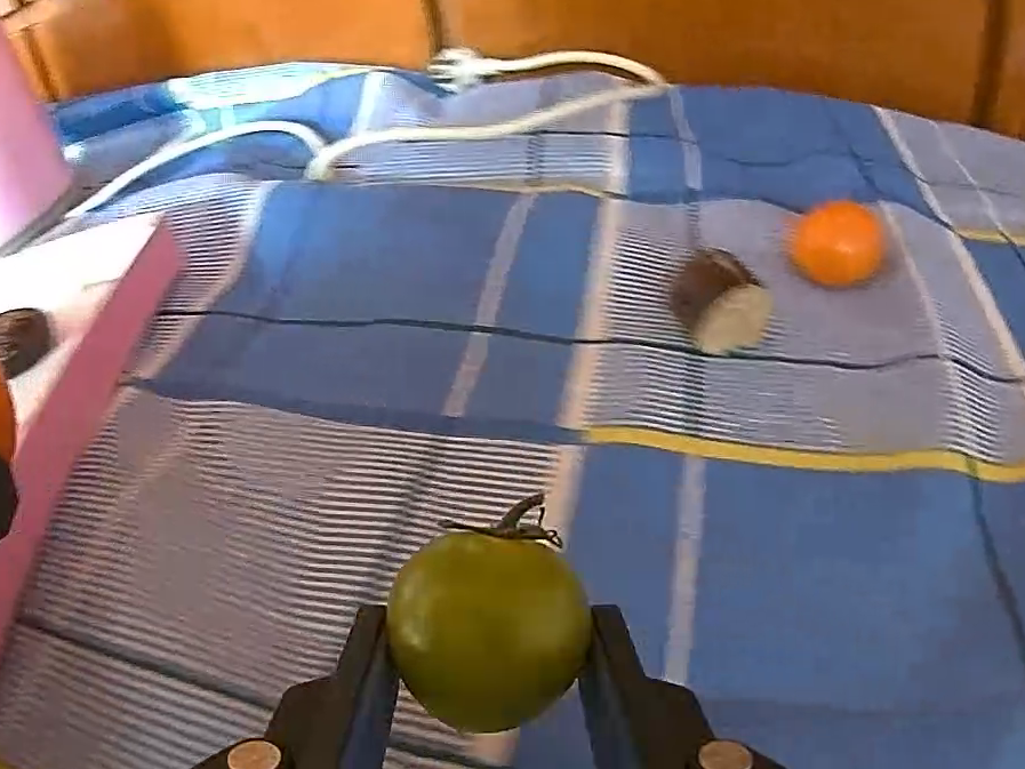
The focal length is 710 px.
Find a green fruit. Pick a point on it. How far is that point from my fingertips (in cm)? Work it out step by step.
Where the fingertips would meet: at (492, 629), depth ≈ 12.9 cm
Green fruit: at (486, 610), depth ≈ 10.2 cm
Forward = object depth - fingertip depth = 10.2 - 12.9 = -2.7 cm
Right of the fingertips ≈ -0.1 cm
Down from the fingertips ≈ -1.1 cm
Straight-line distance = sqrt(forward^2 + right^2 + down^2) = sqrt((-2.7)^2 + (-0.1)^2 + (-1.1)^2) = 2.9 cm
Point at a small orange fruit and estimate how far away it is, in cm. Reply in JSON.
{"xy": [834, 245], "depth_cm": 24.2}
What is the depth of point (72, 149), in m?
0.51
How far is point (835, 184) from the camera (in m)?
0.29
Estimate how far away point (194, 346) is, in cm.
27.2
